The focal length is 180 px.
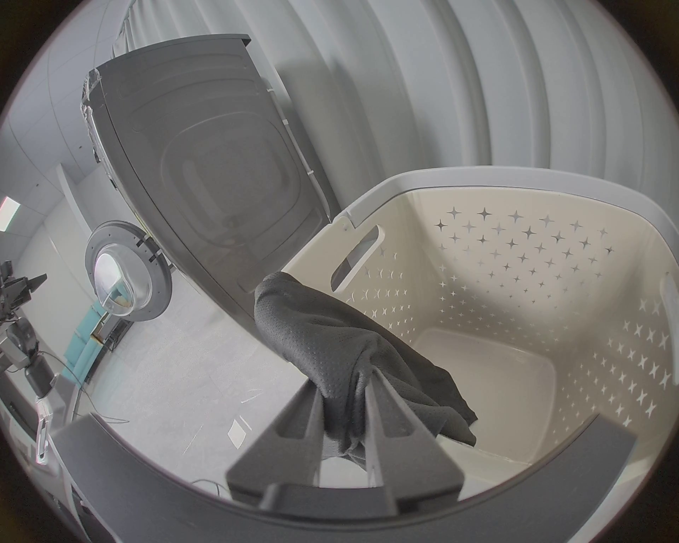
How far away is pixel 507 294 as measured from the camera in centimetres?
23.0

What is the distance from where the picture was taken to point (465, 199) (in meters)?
0.197

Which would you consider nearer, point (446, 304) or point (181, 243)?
point (181, 243)

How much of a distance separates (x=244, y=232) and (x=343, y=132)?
47.0cm

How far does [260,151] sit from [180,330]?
3.899 ft

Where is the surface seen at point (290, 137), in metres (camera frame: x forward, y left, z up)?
(0.398, 0.126, 0.341)

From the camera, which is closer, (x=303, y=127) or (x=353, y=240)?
(x=353, y=240)

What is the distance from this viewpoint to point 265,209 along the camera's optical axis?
1.231 feet

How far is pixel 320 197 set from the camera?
1.667 feet

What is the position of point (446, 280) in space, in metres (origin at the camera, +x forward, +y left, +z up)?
(0.302, -0.192, -0.016)

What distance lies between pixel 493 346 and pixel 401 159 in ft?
1.803

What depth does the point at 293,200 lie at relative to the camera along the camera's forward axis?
43.3 cm

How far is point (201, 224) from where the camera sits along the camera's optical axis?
0.894ft

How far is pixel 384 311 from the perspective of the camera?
27.6 centimetres

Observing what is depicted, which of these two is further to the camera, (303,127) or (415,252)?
(303,127)

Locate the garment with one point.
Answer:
(331, 346)

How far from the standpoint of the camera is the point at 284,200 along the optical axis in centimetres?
41.3

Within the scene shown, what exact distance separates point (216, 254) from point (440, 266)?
402 millimetres
